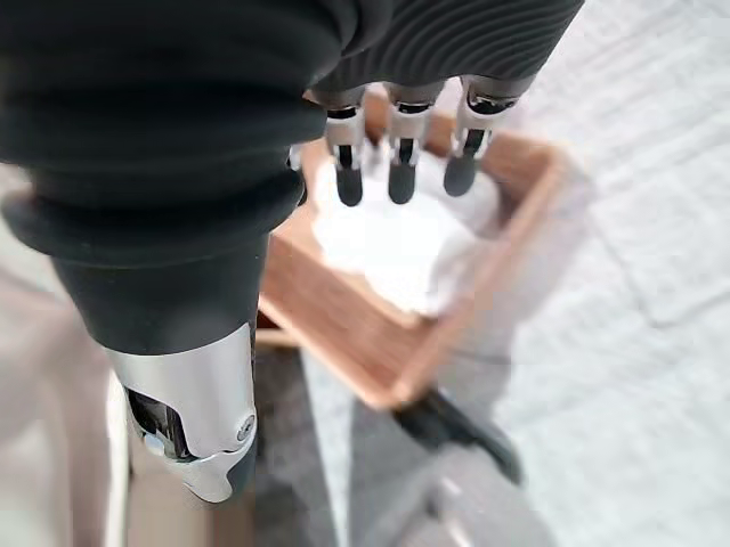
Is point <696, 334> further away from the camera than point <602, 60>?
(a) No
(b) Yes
a
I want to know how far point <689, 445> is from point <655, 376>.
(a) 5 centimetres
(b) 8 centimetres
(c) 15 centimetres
b
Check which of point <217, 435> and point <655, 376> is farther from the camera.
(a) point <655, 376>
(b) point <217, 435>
a
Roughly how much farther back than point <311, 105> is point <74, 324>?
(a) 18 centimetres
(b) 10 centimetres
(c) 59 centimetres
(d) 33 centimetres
d
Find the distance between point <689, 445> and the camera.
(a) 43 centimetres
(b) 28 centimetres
a
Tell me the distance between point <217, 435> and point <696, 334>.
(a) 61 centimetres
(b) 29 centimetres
a
